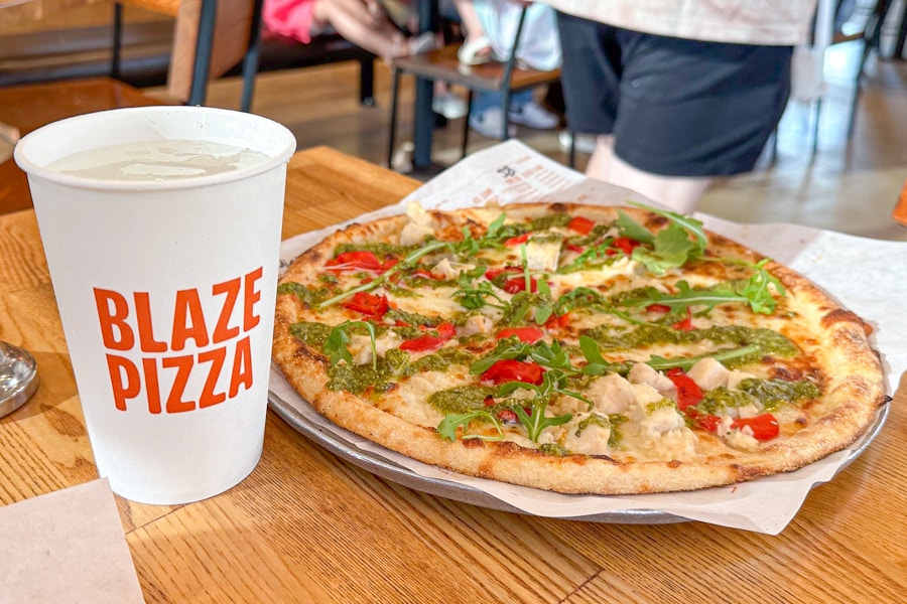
**Question:** Which is nearer in depth, the pizza at (575, 348) or the metal pizza tray at (475, 493)?
**Answer:** metal pizza tray

**Question:** What's the range from the camera to the white paper cup? Answer in inches. Just the number.
**Answer:** 17.4

**Question:** Depth to the white paper liner at (789, 246), please. Answer in inches. Just the number.
**Answer:** 30.1

**Question:** Looking at this photo, what's the depth of the surface at (885, 288)? Answer in inches. Just the number.
**Answer:** 27.4

**Question:** Checking: how far is the surface at (207, 243) from my camera right now? Answer in inches. Just the number.
**Answer:** 17.3

**Question:** Tell me: the surface at (204, 359) or the surface at (440, 291), which is nearer the camera?
**Answer:** surface at (204, 359)

